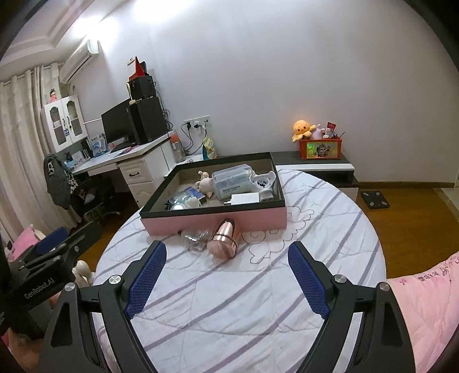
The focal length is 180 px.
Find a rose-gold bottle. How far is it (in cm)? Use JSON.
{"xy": [223, 240], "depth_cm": 25.8}
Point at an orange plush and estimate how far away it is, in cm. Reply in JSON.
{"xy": [303, 128], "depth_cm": 113.7}
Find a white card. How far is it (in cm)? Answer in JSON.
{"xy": [245, 197], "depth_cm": 30.9}
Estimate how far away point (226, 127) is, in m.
1.446
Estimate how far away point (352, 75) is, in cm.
89.4
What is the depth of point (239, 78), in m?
1.185
